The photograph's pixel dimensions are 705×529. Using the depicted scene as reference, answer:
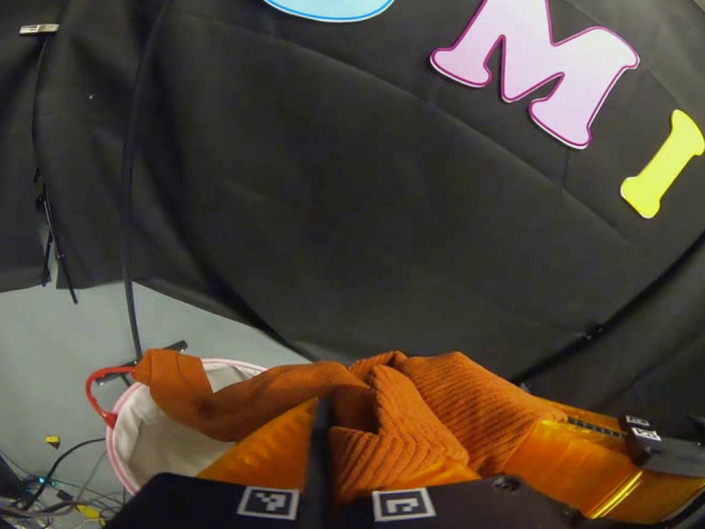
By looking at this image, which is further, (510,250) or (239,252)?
(239,252)

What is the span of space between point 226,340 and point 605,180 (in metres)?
1.086

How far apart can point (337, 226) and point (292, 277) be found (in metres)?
0.211

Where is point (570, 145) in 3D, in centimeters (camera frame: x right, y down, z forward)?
(41.7, -24.7, 51.9)

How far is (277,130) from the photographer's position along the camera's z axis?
1.969 feet

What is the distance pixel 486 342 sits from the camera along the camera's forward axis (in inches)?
34.48

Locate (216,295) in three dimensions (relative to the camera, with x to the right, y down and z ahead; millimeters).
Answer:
(-406, 110, 966)

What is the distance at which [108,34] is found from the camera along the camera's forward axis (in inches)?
18.09

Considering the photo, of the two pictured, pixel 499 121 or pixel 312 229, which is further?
pixel 312 229

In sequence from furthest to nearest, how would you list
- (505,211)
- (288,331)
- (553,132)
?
1. (288,331)
2. (505,211)
3. (553,132)

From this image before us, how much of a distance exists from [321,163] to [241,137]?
0.176 metres

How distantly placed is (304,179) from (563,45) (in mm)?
595

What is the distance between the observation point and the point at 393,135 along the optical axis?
576 mm

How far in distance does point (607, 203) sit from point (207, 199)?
899 millimetres

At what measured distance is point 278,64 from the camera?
0.511 m

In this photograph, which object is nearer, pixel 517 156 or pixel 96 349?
pixel 517 156

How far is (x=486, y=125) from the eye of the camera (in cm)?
53.2

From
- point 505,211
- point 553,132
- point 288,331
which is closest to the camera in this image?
point 553,132

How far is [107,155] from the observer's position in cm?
66.8

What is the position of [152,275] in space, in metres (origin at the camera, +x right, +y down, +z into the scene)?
(-0.625, 0.047, 0.950)

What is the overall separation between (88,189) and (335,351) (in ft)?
2.907

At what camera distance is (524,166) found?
0.566 m

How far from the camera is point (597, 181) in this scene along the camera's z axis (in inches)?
21.62
